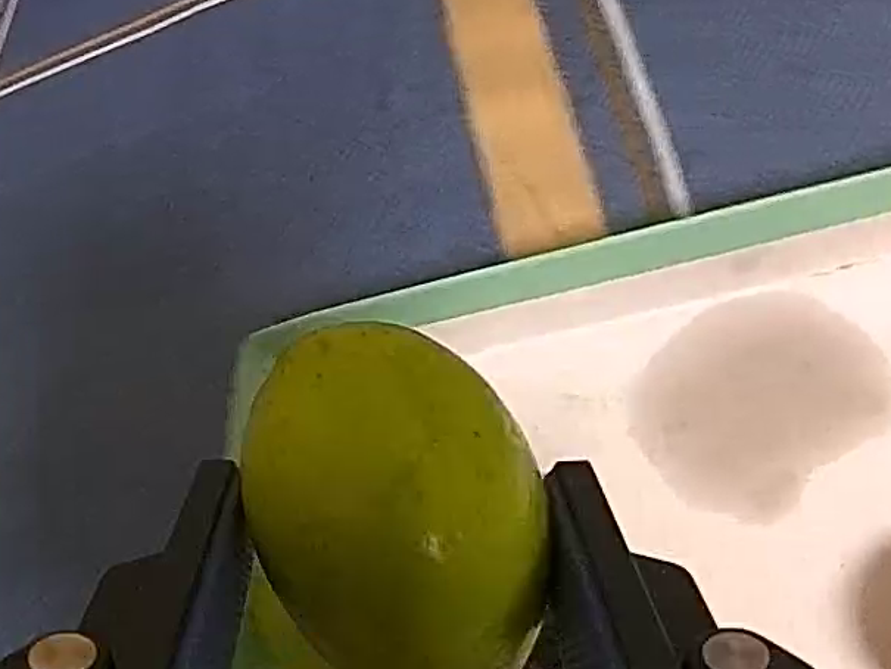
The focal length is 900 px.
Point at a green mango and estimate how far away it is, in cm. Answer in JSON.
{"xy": [393, 494], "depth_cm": 9.7}
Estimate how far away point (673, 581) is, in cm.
9.0
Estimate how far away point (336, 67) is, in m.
0.270
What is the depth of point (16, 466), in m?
0.248
